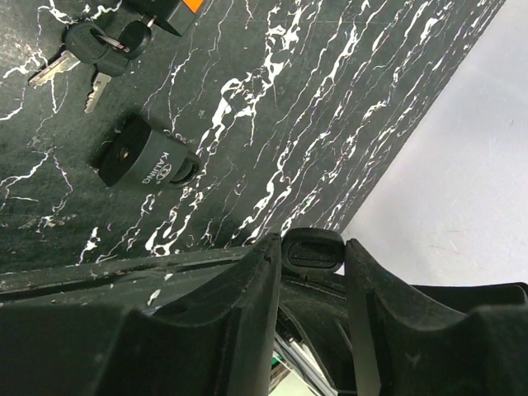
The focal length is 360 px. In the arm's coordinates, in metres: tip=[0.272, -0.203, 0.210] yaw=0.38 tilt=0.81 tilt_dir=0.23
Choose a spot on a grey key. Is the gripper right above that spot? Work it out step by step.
Grey key: pixel (101, 80)
Spot straight below the gripper: (311, 243)
Offset right in the image ~ -0.005 m
Offset up in the image ~ -0.018 m, after correcting for the viewing angle (in raw pixels, the point is above the landing spot)
Image right, in the arm's axes = (cos(yaw), sin(yaw)) = (cos(0.38), sin(0.38)) = (0.929, 0.371)
Image up, in the arm's axes = (-sin(yaw), cos(yaw)) = (-0.371, 0.929)
Move = offset right * image right + offset up * image up = -0.005 * (0.929, 0.371) + (-0.018) * (-0.371, 0.929) = (0.002, -0.019) m
Target = tip + move = (0.272, -0.203) + (0.002, -0.019) = (0.274, -0.222) m
Distance to move = sqrt(0.002**2 + (-0.019)**2) = 0.019 m
Lined up (within 0.02 m)? 0.019 < 0.02, so yes
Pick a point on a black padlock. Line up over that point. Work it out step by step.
Black padlock: pixel (149, 162)
Spot straight below the gripper: (311, 243)
Offset right in the image ~ -0.009 m
Offset up in the image ~ -0.080 m, after correcting for the viewing angle (in raw pixels, the point is above the landing spot)
Image right, in the arm's axes = (cos(yaw), sin(yaw)) = (cos(0.38), sin(0.38)) = (0.929, 0.371)
Image up, in the arm's axes = (-sin(yaw), cos(yaw)) = (-0.371, 0.929)
Move = offset right * image right + offset up * image up = -0.009 * (0.929, 0.371) + (-0.080) * (-0.371, 0.929) = (0.021, -0.078) m
Target = tip + move = (0.272, -0.203) + (0.021, -0.078) = (0.293, -0.281) m
Distance to move = sqrt(0.021**2 + (-0.078)**2) = 0.081 m
Already lined up (within 0.02 m)? 0.081 >= 0.02, so no
